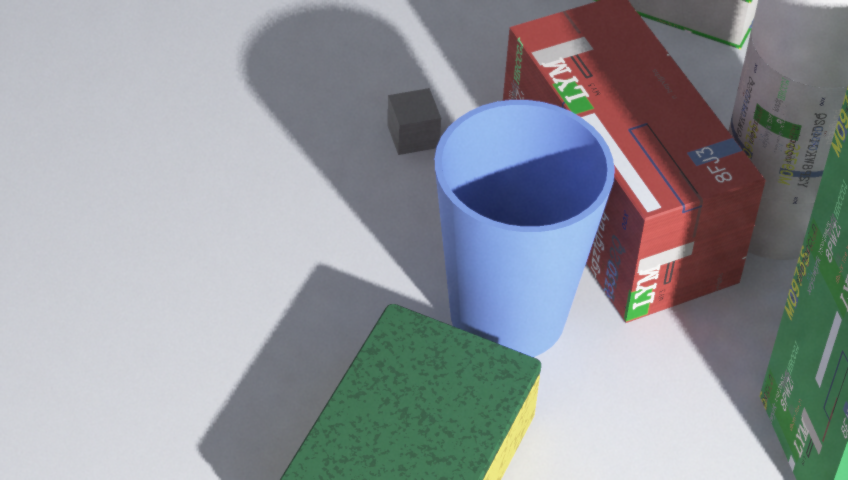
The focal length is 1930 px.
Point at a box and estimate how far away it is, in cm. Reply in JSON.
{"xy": [657, 152], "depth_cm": 85.7}
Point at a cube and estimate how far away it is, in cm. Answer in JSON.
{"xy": [413, 121], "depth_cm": 93.6}
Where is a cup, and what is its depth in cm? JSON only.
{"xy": [524, 188], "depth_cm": 86.5}
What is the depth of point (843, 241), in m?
0.741
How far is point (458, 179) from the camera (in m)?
0.843
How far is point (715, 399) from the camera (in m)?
0.861
